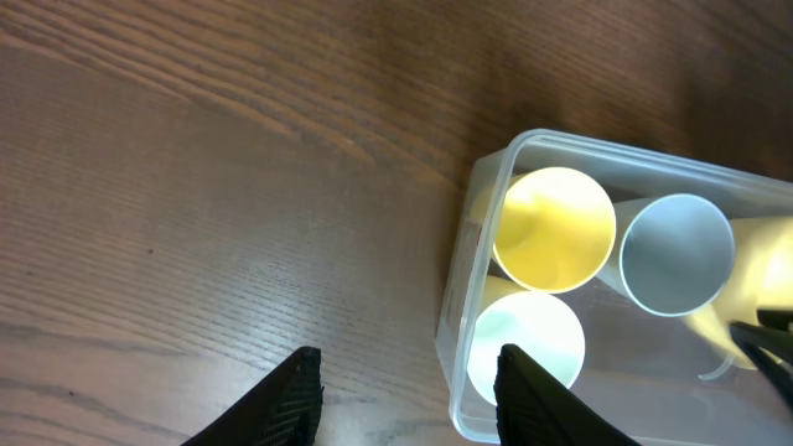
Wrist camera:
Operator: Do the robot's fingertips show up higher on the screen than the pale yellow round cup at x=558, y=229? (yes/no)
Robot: No
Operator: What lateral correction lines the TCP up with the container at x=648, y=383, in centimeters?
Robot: Right: 22.5 centimeters
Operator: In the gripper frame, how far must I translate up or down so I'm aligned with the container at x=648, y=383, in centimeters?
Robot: Down: 21.7 centimeters
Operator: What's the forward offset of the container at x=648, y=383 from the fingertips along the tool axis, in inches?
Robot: 7.5 inches
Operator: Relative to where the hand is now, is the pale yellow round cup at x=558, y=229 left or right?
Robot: Right
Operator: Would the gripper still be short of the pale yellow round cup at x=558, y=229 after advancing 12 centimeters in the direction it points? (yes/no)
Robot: Yes
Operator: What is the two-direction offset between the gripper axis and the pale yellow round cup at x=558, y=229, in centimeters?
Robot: Right: 11.3 centimeters / down: 5.8 centimeters
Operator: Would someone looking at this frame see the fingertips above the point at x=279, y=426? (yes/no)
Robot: Yes
